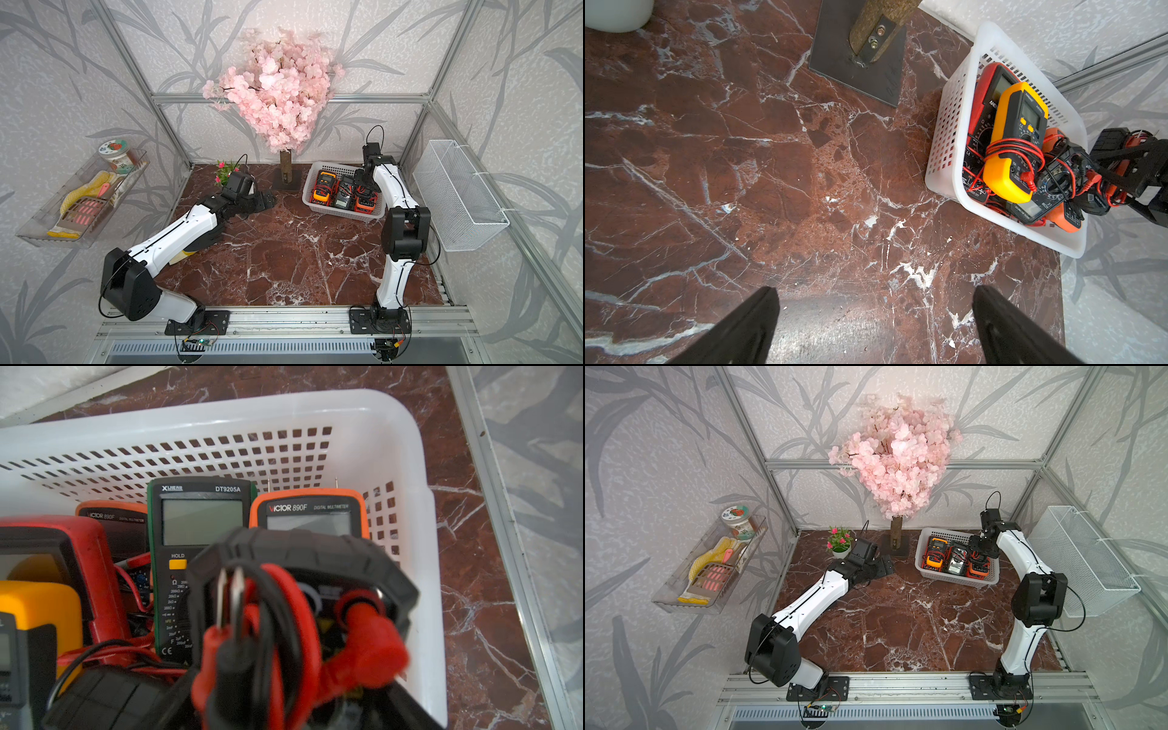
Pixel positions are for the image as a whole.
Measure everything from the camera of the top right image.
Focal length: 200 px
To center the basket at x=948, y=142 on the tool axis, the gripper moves 10.5 cm right and 0.2 cm up.
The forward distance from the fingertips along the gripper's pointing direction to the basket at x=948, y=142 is 22.3 cm.
